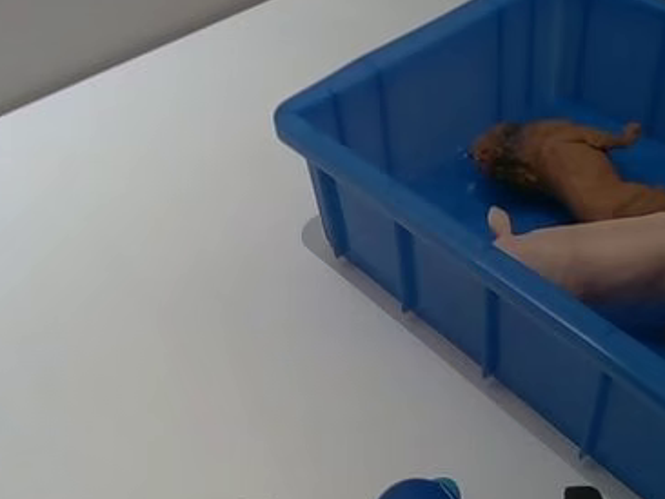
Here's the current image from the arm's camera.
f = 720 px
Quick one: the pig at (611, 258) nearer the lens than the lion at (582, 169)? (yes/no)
yes
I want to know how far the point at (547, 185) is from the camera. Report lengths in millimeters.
The point at (547, 185) sits about 307 mm away.
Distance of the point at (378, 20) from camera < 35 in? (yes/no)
yes
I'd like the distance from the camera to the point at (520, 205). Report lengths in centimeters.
32.6 cm.
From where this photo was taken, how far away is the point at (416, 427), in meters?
Somewhere near 0.258 m.
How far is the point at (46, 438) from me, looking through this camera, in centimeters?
28.0 cm or so.
